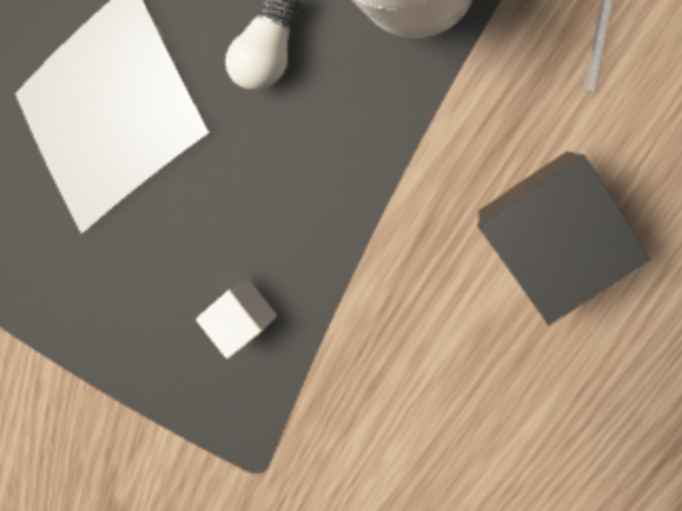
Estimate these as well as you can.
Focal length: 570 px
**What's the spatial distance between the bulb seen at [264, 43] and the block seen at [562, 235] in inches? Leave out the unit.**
5.1

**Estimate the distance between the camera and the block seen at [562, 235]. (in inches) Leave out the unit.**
6.9

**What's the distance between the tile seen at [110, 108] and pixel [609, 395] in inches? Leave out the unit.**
10.1

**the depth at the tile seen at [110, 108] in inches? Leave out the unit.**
9.7

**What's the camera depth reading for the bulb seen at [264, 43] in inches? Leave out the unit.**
8.2

